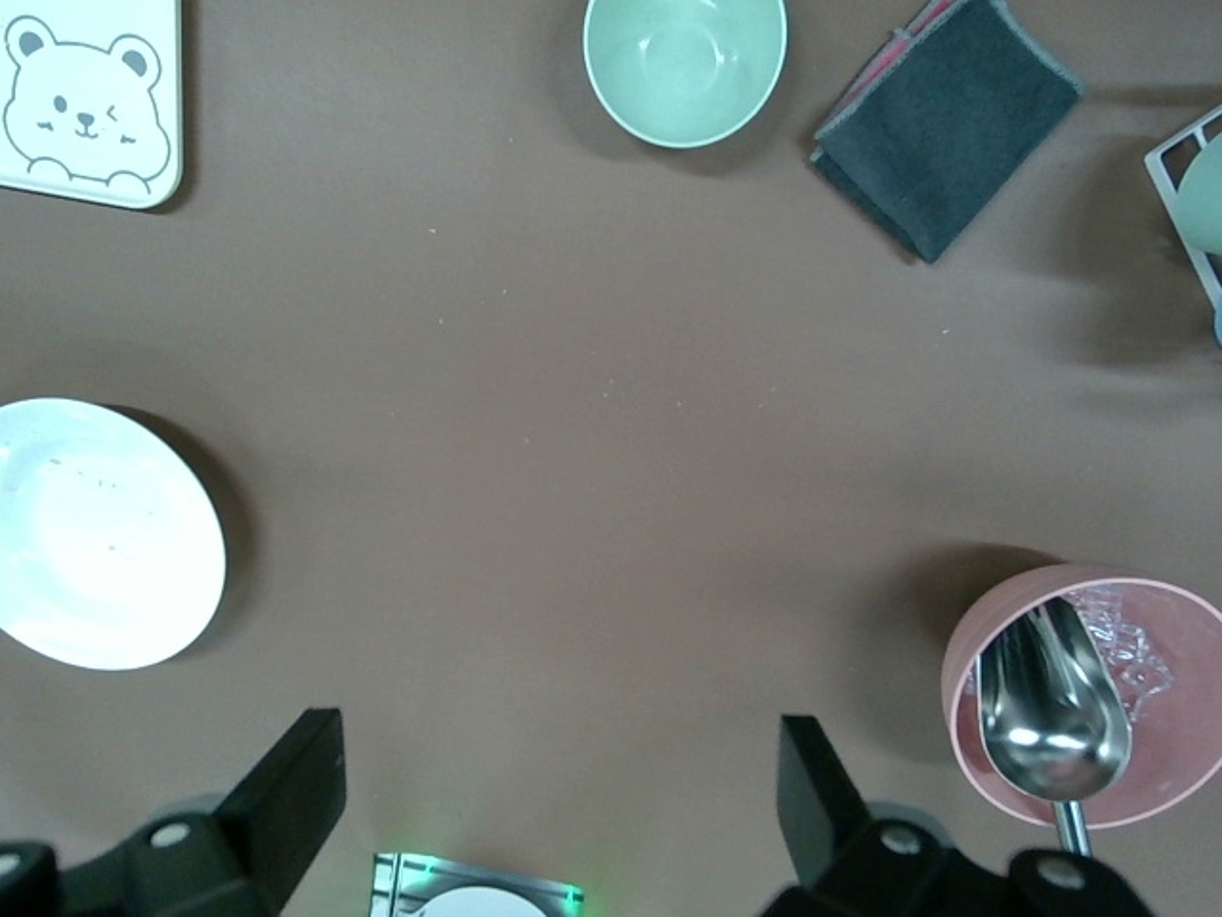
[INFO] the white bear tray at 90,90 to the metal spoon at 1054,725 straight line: 81.7 cm.
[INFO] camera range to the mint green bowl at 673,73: 48.2 cm.
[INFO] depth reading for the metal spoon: 53.6 cm.
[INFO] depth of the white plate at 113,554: 60.1 cm.
